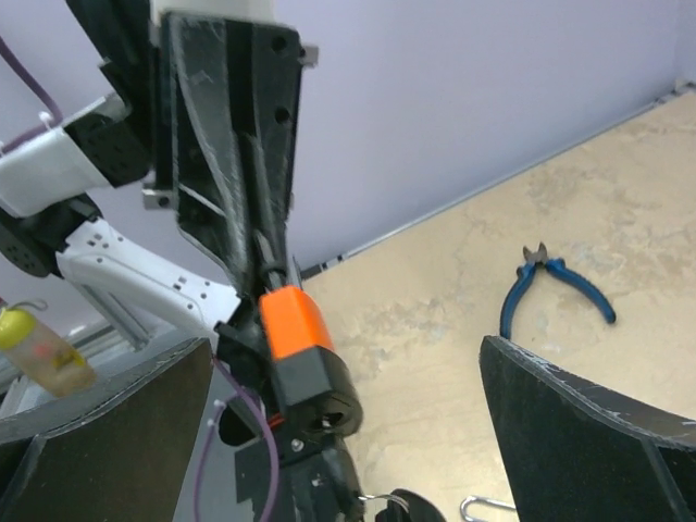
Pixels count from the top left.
> Of the spot at (239, 325) and the spot at (309, 79), is the latter farther from the camera?
(A) No
(B) Yes
(B) Yes
> Of the spot at (13, 98) and the spot at (30, 176), is the latter farther from the camera?
(A) Yes
(B) No
(B) No
> Of the spot at (275, 284) and the spot at (646, 474), is the latter farther from the camera?
(A) No
(B) Yes
(A) No
> Depth reading at the spot at (306, 382)?
(A) 72 millimeters
(B) 136 millimeters
(B) 136 millimeters
> How far is the spot at (13, 98) from the spot at (275, 284)?
(A) 1761 millimeters
(B) 1049 millimeters
(C) 624 millimeters
(C) 624 millimeters
